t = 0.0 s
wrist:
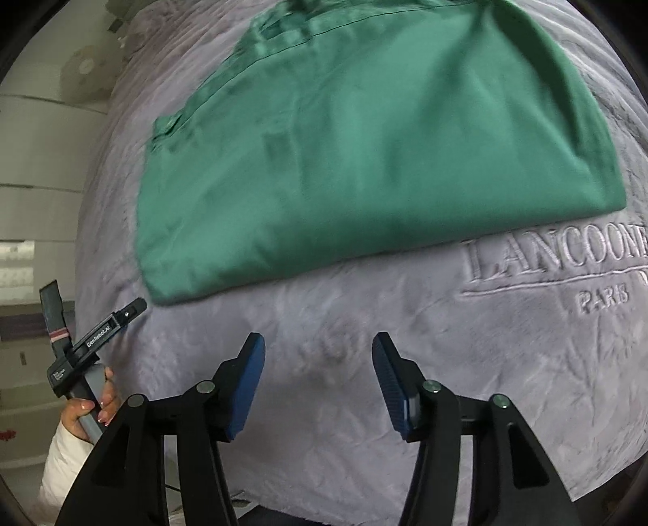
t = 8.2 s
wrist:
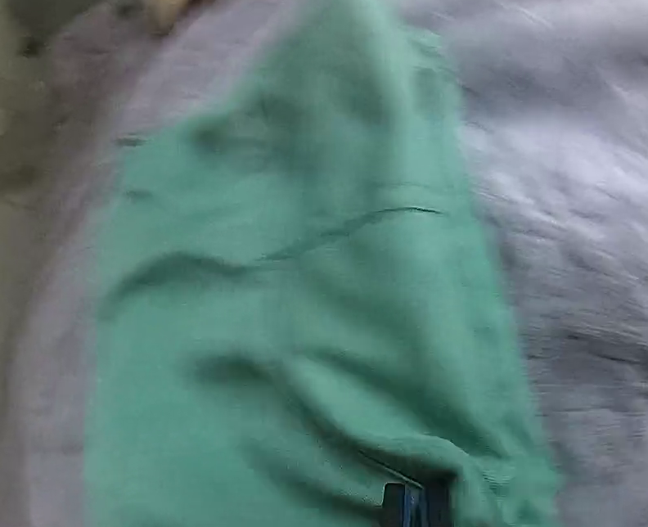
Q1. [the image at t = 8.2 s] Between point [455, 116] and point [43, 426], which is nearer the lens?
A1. Point [455, 116]

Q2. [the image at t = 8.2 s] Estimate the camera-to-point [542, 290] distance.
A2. 14.1 centimetres

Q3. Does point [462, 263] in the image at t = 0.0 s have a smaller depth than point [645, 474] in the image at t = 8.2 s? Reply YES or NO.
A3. NO

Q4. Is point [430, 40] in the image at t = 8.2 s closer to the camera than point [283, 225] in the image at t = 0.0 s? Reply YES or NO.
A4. NO

